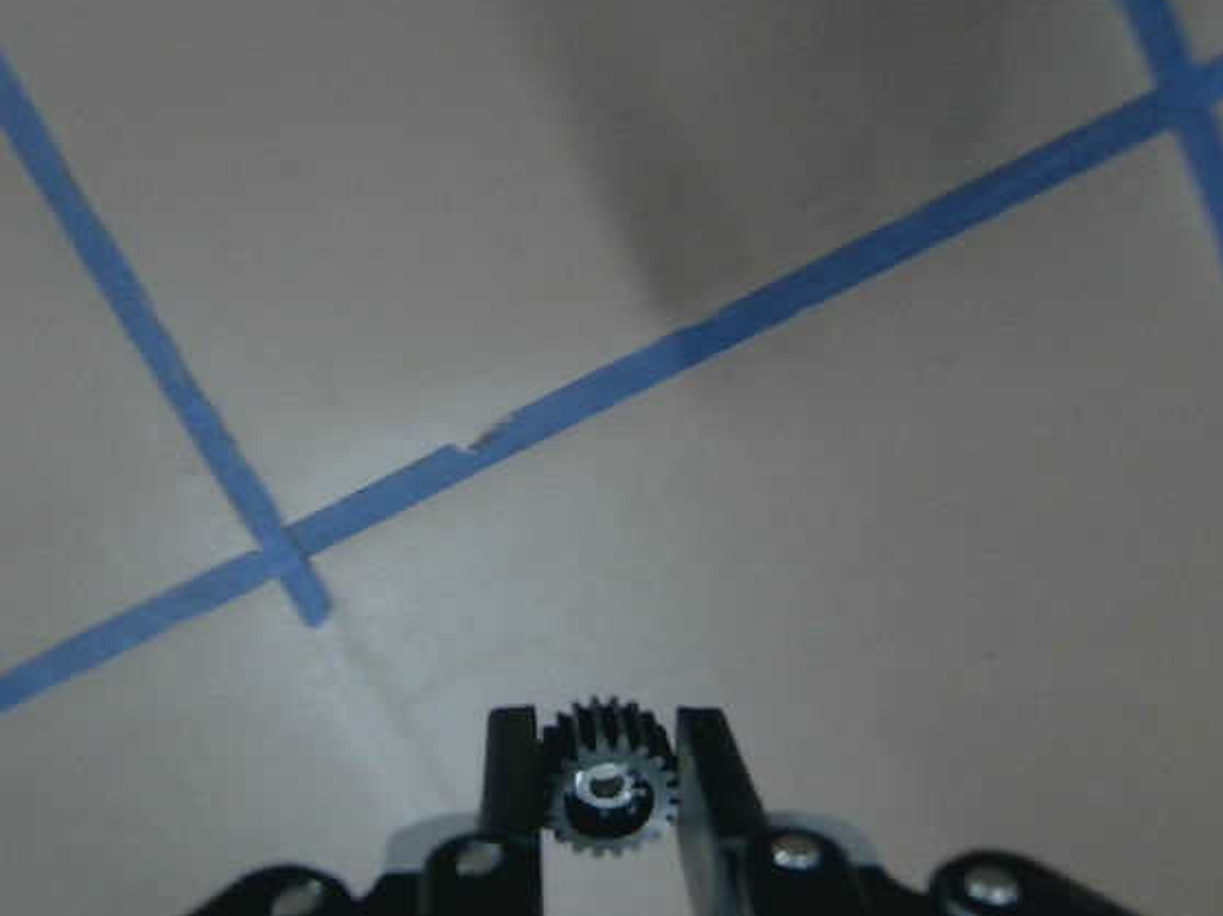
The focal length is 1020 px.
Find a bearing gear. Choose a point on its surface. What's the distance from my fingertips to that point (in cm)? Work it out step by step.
Where the fingertips would meet: pixel (605, 772), depth ~ 16.0 cm
Bearing gear: pixel (610, 765), depth ~ 14.4 cm
Ahead = object depth - fingertip depth = 14.4 - 16.0 = -1.6 cm
Right of the fingertips ~ 0.0 cm
Down from the fingertips ~ -0.7 cm
Distance = sqrt(ahead**2 + right**2 + down**2) = sqrt((-1.6)**2 + 0.0**2 + (-0.7)**2) = 1.7 cm
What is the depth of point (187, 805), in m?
0.29
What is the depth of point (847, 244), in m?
0.25
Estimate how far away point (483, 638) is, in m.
0.27
